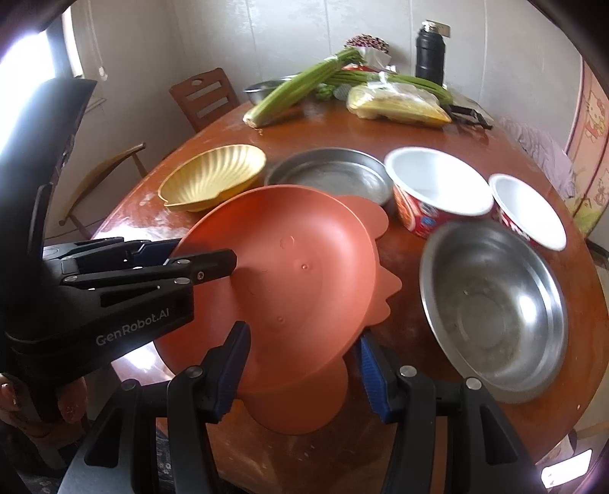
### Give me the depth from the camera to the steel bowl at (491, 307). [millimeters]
148 mm

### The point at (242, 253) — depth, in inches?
6.7 in

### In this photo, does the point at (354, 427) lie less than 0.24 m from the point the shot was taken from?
Yes

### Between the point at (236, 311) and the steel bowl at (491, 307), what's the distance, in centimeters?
20.5 cm

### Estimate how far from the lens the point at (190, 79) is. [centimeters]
79.5 cm

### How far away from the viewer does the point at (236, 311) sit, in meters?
0.149 m

